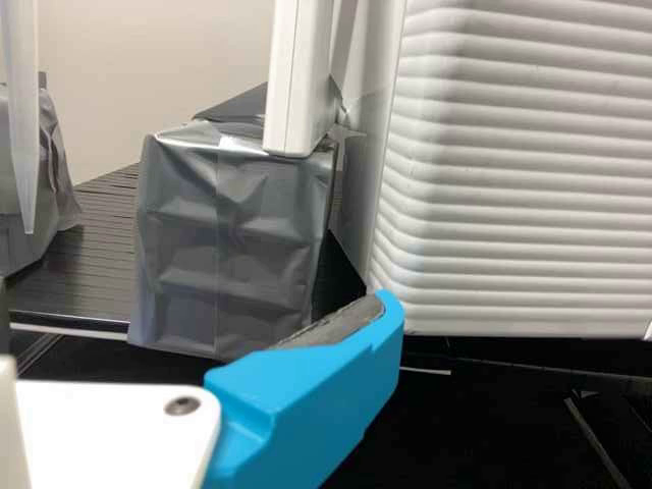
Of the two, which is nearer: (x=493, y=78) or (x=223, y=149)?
(x=493, y=78)

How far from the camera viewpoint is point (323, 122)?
0.21 meters

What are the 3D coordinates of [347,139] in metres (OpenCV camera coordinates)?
(0.014, -0.066, 0.275)

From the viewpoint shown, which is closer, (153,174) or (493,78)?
(493,78)

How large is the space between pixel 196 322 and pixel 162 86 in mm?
841

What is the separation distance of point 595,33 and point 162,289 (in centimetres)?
20.7

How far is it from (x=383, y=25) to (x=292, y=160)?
79 millimetres

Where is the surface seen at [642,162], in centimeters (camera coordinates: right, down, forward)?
(12.1, -3.2, 17.2)

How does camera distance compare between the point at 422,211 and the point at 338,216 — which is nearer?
the point at 422,211

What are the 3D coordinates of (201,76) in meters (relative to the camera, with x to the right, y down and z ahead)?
(-0.253, -0.343, 0.910)

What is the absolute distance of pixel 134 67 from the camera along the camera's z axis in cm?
92.2

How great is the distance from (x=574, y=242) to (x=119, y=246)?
0.33 meters

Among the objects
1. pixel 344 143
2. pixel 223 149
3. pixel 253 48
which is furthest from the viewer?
pixel 253 48

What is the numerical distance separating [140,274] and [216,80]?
78.5cm

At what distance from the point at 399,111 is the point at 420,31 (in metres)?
0.03

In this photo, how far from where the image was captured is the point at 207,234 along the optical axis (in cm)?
20.4

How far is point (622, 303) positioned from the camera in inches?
7.60

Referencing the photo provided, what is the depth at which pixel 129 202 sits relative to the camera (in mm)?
481

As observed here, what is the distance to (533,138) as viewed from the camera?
6.67 inches

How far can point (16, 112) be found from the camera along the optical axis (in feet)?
0.63

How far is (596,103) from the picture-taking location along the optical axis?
16.5 cm

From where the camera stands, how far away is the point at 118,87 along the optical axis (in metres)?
0.94

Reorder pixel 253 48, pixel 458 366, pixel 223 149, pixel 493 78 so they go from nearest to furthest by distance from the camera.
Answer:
pixel 493 78 < pixel 223 149 < pixel 458 366 < pixel 253 48
